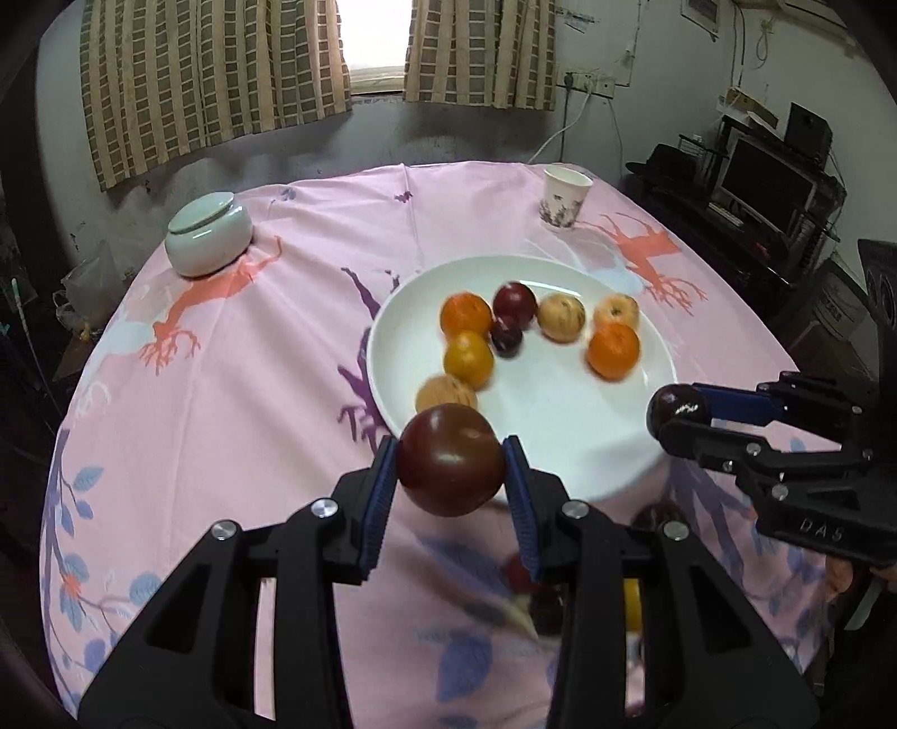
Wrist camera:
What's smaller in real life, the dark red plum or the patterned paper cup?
the dark red plum

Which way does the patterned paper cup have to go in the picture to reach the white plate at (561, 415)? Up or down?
down

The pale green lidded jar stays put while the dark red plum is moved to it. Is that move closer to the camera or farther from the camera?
farther

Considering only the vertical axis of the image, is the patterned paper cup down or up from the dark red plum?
up

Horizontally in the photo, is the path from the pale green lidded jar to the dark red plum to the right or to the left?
right

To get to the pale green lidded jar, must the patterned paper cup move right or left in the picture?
left

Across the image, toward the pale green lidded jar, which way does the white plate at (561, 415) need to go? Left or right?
left

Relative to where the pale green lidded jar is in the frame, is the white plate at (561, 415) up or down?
down

